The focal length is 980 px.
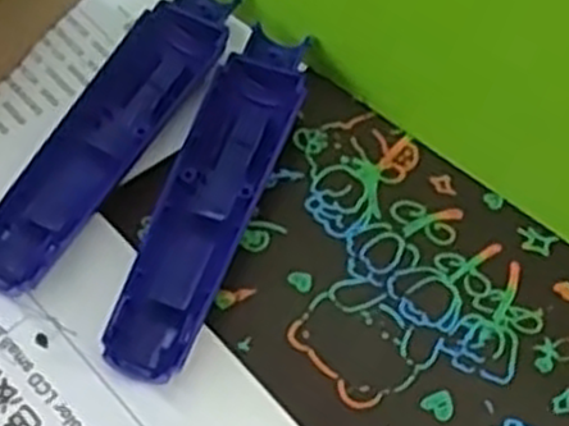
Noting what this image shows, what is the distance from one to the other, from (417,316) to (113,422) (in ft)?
0.407

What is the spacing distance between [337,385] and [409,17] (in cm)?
16.0

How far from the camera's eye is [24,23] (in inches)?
16.75

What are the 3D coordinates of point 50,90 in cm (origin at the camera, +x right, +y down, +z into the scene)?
(-10.2, -5.3, 43.6)

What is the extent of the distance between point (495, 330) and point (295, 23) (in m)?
0.159

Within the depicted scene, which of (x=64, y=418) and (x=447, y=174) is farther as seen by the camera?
(x=447, y=174)

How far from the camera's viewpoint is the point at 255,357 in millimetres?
371

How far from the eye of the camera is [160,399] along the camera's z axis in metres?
0.359

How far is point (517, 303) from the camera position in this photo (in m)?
0.389

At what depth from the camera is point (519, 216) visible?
1.352 feet

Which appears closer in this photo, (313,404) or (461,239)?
(313,404)

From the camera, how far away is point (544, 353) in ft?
1.240

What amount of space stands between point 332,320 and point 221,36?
0.444 feet

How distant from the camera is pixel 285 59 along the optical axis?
43.2 centimetres

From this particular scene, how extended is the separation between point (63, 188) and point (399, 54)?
152 mm

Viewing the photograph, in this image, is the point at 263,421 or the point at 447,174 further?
the point at 447,174

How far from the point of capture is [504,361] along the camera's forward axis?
0.376 meters

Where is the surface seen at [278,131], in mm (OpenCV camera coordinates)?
(-2, -34, 408)

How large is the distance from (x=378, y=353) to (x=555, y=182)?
123 millimetres

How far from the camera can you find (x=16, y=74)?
435mm

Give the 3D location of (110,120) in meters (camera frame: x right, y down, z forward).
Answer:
(-0.073, -0.039, 0.418)
